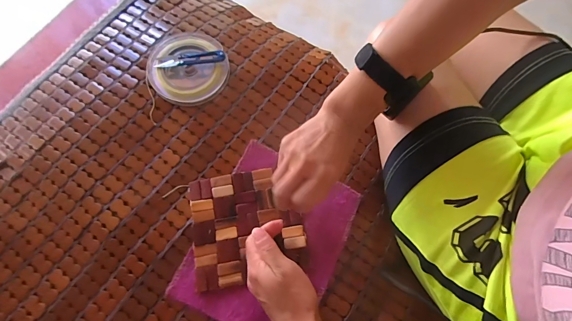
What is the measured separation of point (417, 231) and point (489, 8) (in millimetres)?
241

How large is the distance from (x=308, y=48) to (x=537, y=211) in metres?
0.38

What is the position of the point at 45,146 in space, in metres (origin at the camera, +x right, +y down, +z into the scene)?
(-0.333, -0.020, 0.437)

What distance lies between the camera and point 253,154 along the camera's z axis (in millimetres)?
439

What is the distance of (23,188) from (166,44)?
27.9 centimetres

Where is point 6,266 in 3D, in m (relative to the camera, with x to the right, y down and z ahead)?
(-0.348, 0.133, 0.392)

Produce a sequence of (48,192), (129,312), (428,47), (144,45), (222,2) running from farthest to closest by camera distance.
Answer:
(222,2) > (144,45) > (48,192) > (129,312) > (428,47)

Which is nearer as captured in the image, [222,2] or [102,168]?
[102,168]

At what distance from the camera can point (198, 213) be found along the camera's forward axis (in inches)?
16.02

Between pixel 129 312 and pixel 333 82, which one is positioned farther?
pixel 333 82

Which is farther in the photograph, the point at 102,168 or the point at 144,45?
the point at 144,45

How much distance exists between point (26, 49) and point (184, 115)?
0.81 meters

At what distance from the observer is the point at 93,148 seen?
0.43 metres

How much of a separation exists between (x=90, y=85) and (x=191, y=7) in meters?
0.20

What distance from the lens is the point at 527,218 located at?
301 millimetres

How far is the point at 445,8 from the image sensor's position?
27.0cm

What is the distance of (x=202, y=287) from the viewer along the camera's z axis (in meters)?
0.38

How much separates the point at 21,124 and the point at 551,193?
658 millimetres

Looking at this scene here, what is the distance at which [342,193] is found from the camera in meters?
0.43

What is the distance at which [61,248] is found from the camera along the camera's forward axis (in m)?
0.40

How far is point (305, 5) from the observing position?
3.175 feet

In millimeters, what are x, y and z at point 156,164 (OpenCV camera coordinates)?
(-179, 6, 435)

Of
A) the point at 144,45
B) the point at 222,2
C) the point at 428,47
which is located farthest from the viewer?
the point at 222,2
